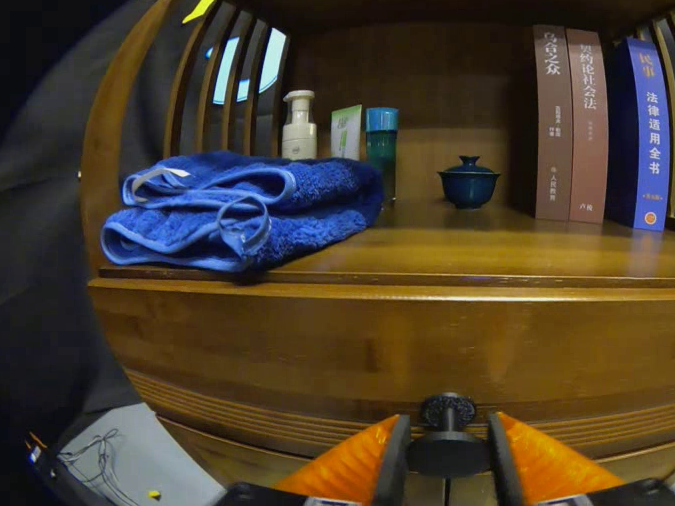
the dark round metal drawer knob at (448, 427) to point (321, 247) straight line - 132 mm
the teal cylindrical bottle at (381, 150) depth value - 369 mm
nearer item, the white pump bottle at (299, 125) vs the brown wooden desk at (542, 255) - the brown wooden desk
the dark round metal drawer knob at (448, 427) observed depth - 100 mm
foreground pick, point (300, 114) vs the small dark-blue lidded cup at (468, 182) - the small dark-blue lidded cup at (468, 182)
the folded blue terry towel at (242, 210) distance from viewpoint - 160 mm
